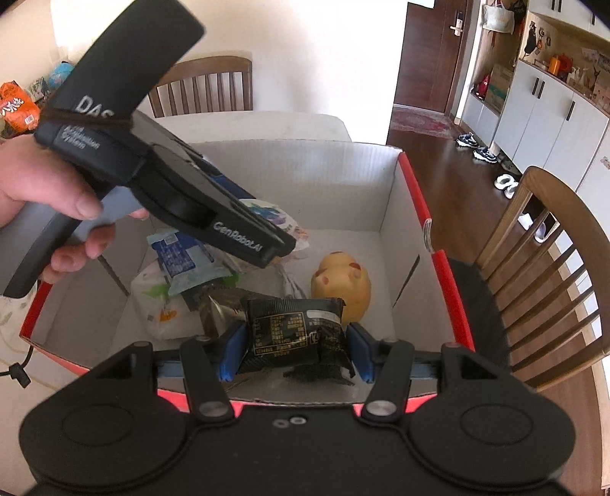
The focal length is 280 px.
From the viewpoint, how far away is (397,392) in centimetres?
6.2

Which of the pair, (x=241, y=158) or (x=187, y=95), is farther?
(x=187, y=95)

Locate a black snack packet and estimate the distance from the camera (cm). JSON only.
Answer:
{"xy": [293, 329], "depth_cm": 13.1}

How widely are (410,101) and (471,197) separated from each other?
1.450 metres

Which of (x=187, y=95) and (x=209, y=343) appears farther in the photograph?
(x=187, y=95)

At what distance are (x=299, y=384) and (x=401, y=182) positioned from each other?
0.188 metres

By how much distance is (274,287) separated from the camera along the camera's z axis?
8.82 inches

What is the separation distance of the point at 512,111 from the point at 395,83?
1.366 metres

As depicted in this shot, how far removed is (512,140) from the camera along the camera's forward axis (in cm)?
155.9

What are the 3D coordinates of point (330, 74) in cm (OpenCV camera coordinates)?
(13.2, -77.5, 99.5)

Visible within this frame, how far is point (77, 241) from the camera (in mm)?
124

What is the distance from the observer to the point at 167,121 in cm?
53.2

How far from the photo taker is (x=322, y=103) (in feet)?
3.615

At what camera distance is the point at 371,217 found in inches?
11.76

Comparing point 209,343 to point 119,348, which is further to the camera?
point 119,348

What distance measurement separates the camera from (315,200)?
0.940 feet

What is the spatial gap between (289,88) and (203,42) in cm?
43.2

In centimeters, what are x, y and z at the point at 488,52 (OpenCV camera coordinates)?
(171.4, -188.1, 159.8)
